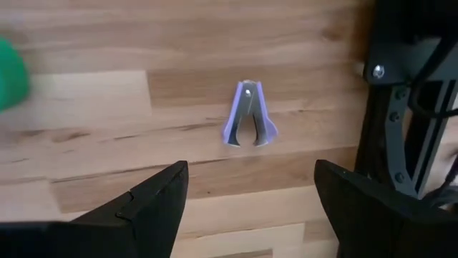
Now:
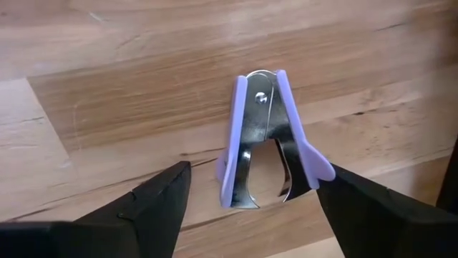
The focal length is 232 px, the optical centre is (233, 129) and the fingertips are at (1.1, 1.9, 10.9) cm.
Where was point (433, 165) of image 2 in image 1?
[347, 150]
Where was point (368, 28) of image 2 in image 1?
[307, 68]
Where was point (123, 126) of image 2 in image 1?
[180, 99]
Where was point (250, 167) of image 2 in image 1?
[239, 128]
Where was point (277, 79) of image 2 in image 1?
[256, 86]
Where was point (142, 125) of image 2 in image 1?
[189, 99]
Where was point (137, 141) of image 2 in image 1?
[186, 107]
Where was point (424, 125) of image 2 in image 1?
[338, 124]
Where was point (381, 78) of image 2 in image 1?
[314, 93]
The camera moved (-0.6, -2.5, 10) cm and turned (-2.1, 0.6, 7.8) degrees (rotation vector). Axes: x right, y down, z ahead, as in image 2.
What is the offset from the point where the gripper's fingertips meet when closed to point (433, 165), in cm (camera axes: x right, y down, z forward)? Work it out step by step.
In image 1: (347, 150)
Lens distortion: small
Corrected for the turn = (347, 150) rotated by (2.1, -0.6, -7.8) degrees = (345, 126)
Disparity in x = 345 − 433 = -88 px
Pixels from centre = 345 − 233 = 112 px
Depth = (focal length × move right − pixels from centre × move ahead) / disparity = (232 × (-0.6) − 112 × 10) / (-88) = (-139.2 − 1120) / (-88) = -1259.2 / (-88) = 14.3 cm
Right of the camera ≈ 12.5 cm
Down from the camera ≈ 2.3 cm
Offset = (right, down, depth) − fingertips = (12.5, 2.3, 14.3) − (1.1, 1.9, 10.9) = (11.4, 0.4, 3.4) cm
Between the fingers? no
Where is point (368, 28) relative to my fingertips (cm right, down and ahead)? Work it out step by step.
In image 1: (307, 68)
Lens distortion: small
Corrected for the turn = (307, 68) rotated by (2.1, -0.6, -7.8) degrees = (296, 50)
Disparity in x = 296 − 368 = -72 px
Pixels from centre = 296 − 233 = 63 px
Depth = (focal length × move right − pixels from centre × move ahead) / disparity = (232 × (-0.6) − 63 × 10) / (-72) = (-139.2 − 630) / (-72) = -769.2 / (-72) = 10.7 cm
Right of the camera = (x − centre x) × depth / focal length = (368 − 233) × 10.7 / 232 = 6.2 cm
Down from the camera = (y − centre y) × depth / focal length = (28 − 129) × 10.7 / 232 = -4.7 cm
Offset = (right, down, depth) − fingertips = (6.2, -4.7, 10.7) − (1.1, 1.9, 10.9) = (5.1, -6.6, -0.2) cm
Between the fingers? no
